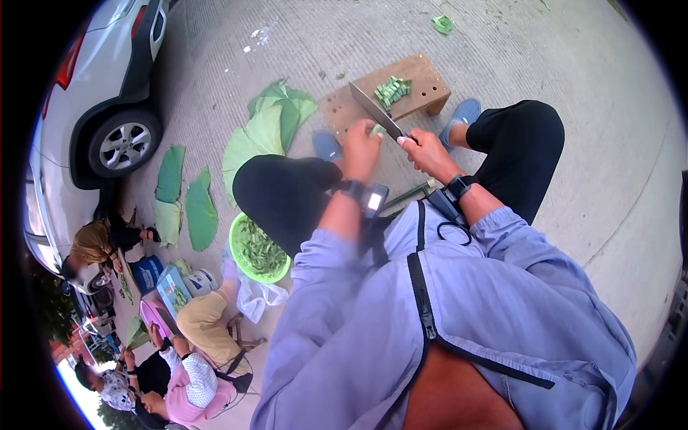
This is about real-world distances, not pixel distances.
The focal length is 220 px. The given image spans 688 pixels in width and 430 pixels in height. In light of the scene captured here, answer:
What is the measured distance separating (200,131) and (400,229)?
3.818 feet

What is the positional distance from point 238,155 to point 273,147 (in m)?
0.217

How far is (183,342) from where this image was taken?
655 mm

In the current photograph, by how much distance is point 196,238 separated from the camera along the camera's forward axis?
1.003m

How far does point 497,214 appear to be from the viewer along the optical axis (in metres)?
0.340

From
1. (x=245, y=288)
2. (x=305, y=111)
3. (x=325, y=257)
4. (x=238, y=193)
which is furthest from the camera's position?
(x=245, y=288)

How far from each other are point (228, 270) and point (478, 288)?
3.725 ft

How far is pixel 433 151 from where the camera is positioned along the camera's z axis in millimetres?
403

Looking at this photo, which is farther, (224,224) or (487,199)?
(224,224)

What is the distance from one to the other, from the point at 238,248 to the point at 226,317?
532mm

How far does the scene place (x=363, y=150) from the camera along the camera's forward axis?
40.7cm

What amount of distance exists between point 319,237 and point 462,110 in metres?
0.661

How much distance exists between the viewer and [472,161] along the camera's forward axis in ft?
2.447

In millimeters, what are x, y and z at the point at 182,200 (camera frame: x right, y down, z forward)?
(-1067, -125, 991)

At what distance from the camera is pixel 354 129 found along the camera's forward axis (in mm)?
419

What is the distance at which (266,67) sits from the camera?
77.3 centimetres

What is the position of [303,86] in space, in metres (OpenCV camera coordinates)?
(-0.242, -0.562, 0.773)

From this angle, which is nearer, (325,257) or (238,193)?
(325,257)

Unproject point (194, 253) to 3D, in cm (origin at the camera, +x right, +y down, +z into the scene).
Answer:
(-100.3, 19.2, 103.6)

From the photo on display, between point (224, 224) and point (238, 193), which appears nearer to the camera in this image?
point (238, 193)

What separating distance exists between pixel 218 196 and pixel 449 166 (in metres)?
1.061

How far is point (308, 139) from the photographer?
2.707ft

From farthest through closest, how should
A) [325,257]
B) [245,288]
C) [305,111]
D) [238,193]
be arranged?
[245,288] → [305,111] → [238,193] → [325,257]
